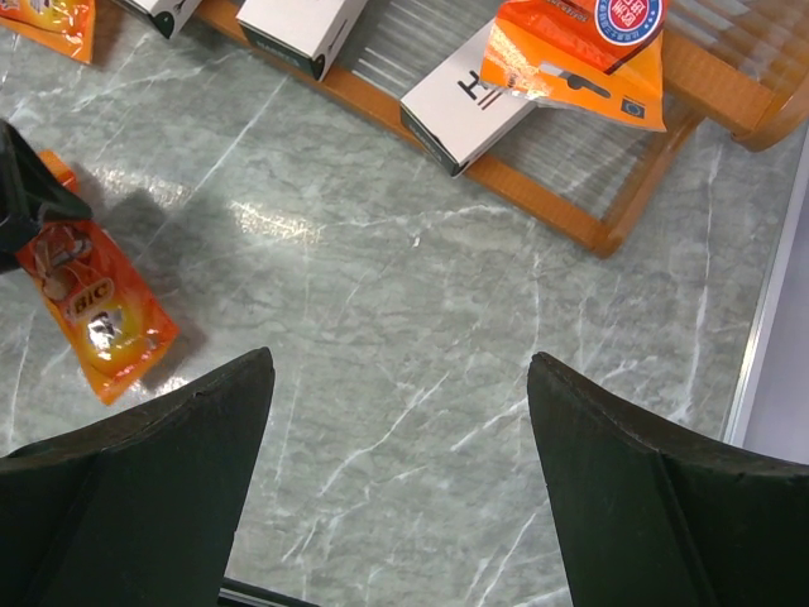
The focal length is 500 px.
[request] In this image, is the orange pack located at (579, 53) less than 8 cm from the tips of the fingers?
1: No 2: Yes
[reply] 1
